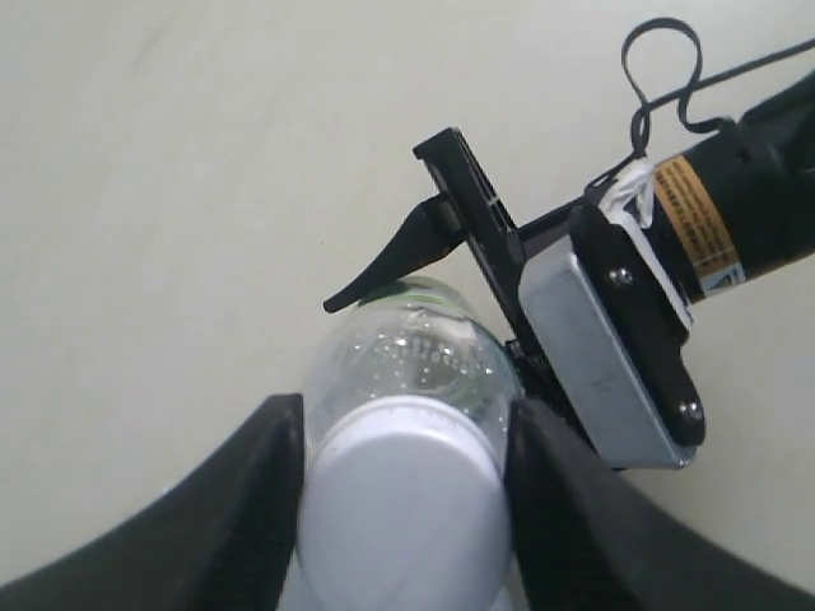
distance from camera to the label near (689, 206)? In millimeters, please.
I'd estimate 237 mm.
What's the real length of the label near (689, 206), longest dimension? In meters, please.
It measures roughly 0.055 m.
